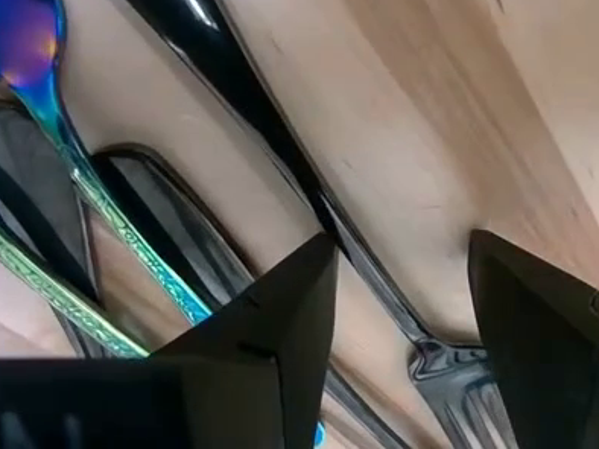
Input: To keep away from the slim dark grey metal fork located at (368,268), should the gripper head left or head right?
Output: Right.
Input: For the iridescent blue-teal fork located at (6,69) to end up at the slim dark grey metal fork located at (368,268), does it shift right or left?
Output: Right.
Input: If the robot picked up the slim dark grey metal fork located at (368,268), which way would it have to carry it in the image to reach the iridescent blue-teal fork located at (6,69), down or up?
Output: Up.
